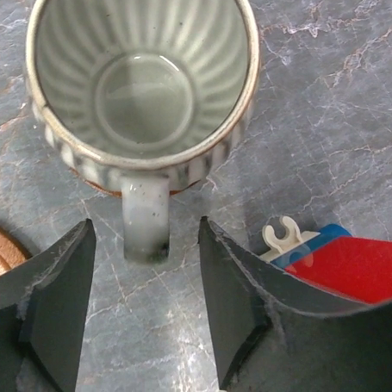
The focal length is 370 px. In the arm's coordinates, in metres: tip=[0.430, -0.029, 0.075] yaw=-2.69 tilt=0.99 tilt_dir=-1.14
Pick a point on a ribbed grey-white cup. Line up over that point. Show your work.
Ribbed grey-white cup: at (143, 73)
Spot straight below the gripper: (146, 228)
Offset right in the picture ~ -0.001 m
Offset up in the picture ~ 0.084 m
Picture right, in the arm's axes = (cos(yaw), sin(yaw)) = (cos(-2.69), sin(-2.69)) = (-0.900, -0.436)
Picture up, in the arm's axes = (-sin(yaw), cos(yaw)) = (0.436, -0.900)
Move = offset right * picture right + offset up * picture up = -0.001 * (-0.900, -0.436) + 0.084 * (0.436, -0.900) = (0.038, -0.075) m
Target = tip + move = (0.430, -0.029) + (0.038, -0.075) = (0.468, -0.104) m
Distance to move = sqrt(0.038**2 + (-0.075)**2) = 0.084 m
Lined up to begin with (within 0.02 m)? 0.084 >= 0.02, so no
